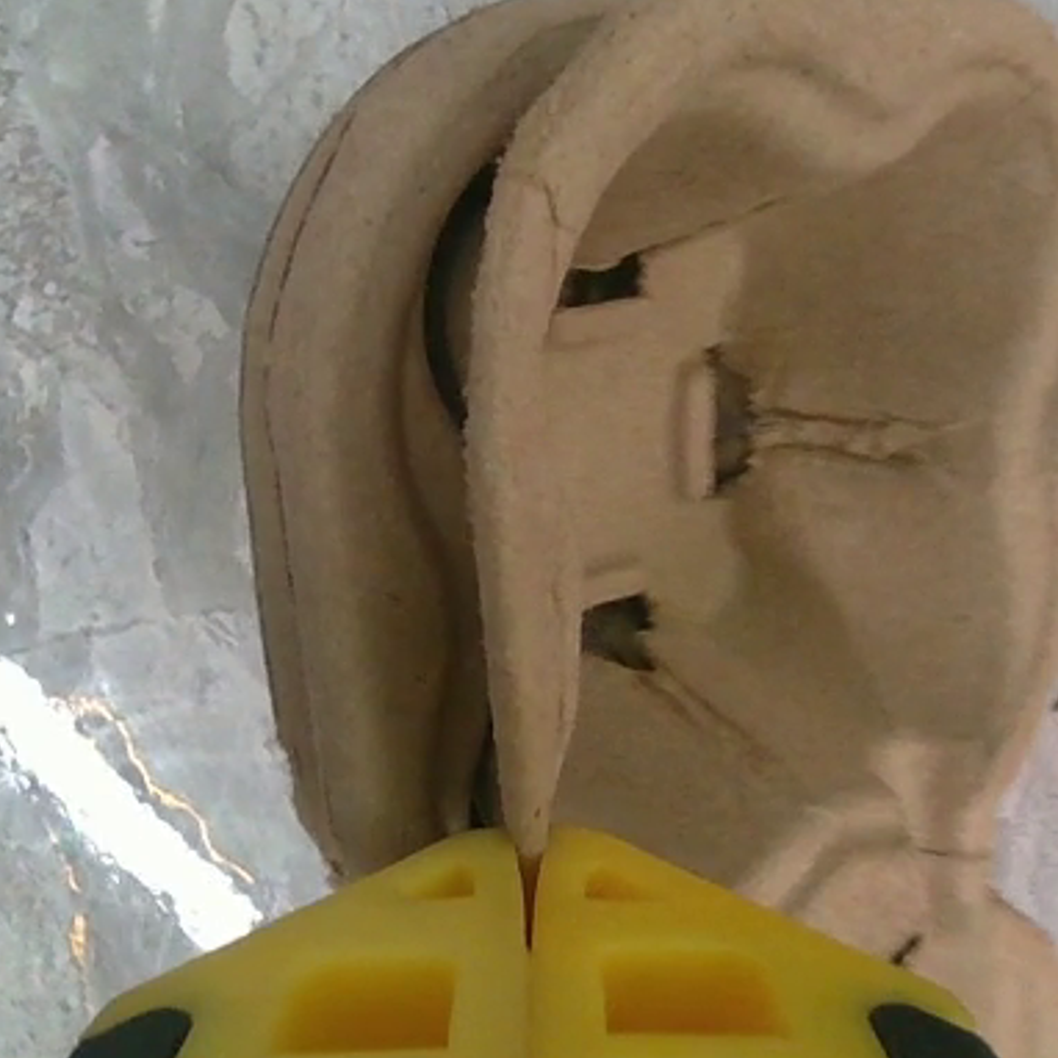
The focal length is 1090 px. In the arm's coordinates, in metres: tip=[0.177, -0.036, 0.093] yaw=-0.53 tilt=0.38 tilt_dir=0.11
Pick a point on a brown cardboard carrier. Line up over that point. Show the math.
Brown cardboard carrier: at (826, 375)
Going straight down, the gripper lands at: (492, 842)
Error right in the image ≈ 0.057 m
Error up in the image ≈ 0.037 m
Image right, in the arm's axes = (cos(yaw), sin(yaw)) = (cos(-0.53), sin(-0.53)) = (0.863, -0.506)
Image up, in the arm's axes = (-sin(yaw), cos(yaw)) = (0.506, 0.863)
Move = error right · image right + error up · image up = 0.057 · (0.863, -0.506) + 0.037 · (0.506, 0.863) = (0.068, 0.003) m
Goal = tip + move = (0.177, -0.036) + (0.068, 0.003) = (0.245, -0.033) m
Length of the move = √(0.068² + 0.003²) = 0.068 m
Already lined up (within 0.02 m)? 0.068 ≥ 0.02, so no
